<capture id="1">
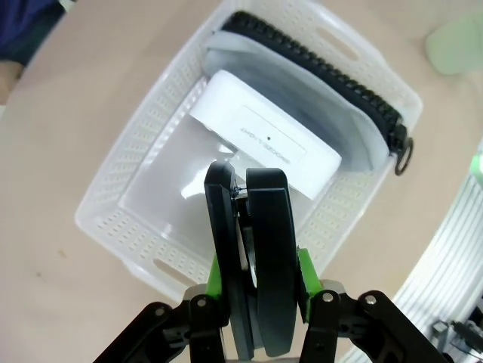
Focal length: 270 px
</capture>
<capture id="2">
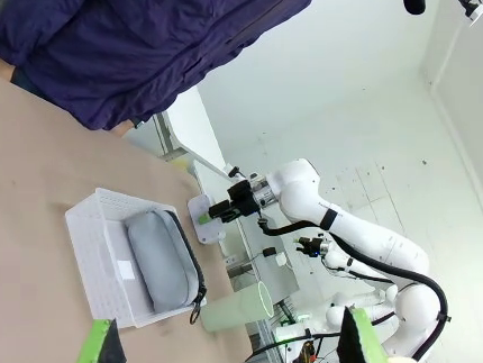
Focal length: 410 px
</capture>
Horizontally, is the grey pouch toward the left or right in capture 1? Right.
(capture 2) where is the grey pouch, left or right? Left.
